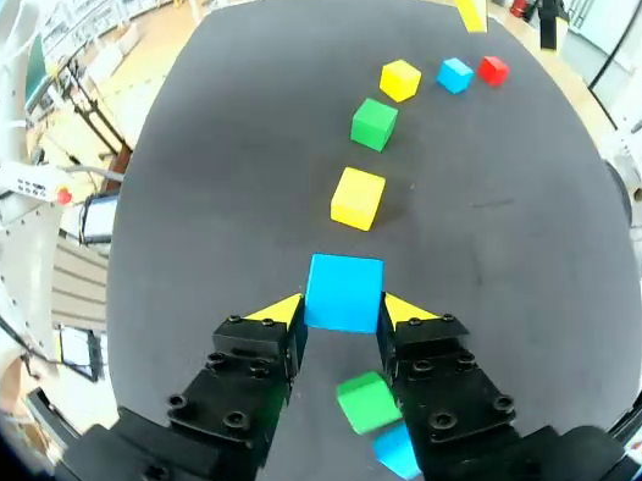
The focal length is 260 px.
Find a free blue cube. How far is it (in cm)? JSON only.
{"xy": [344, 285], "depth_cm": 10.1}
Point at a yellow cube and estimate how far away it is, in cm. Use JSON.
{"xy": [358, 194], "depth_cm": 17.4}
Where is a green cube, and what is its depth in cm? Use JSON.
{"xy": [371, 126], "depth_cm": 20.5}
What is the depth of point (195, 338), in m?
0.148
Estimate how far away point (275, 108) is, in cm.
24.5
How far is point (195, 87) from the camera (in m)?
0.258
